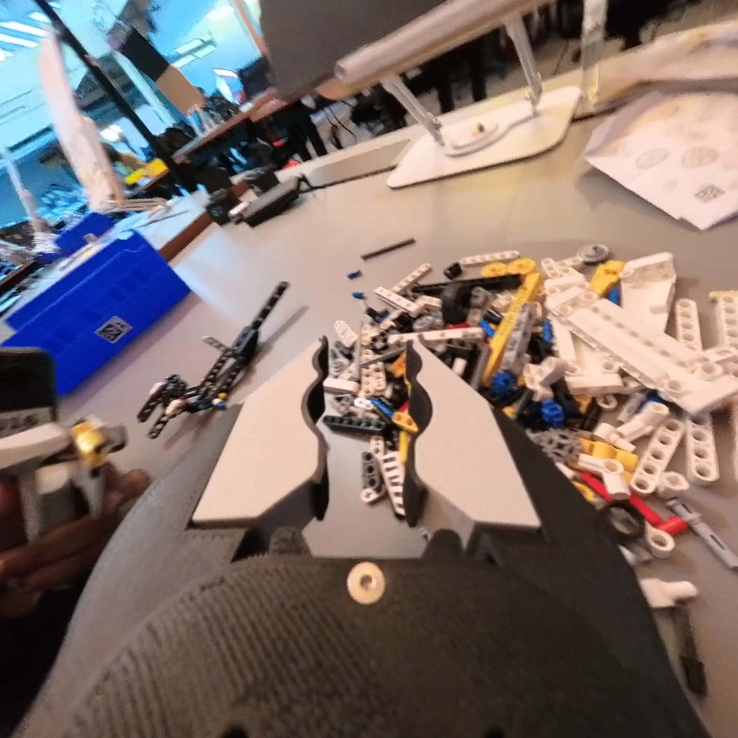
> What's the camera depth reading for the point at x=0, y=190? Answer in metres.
4.02 metres
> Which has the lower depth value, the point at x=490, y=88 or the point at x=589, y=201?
The point at x=589, y=201
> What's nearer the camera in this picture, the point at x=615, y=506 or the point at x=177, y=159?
The point at x=615, y=506
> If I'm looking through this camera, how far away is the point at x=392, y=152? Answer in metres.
0.56 metres
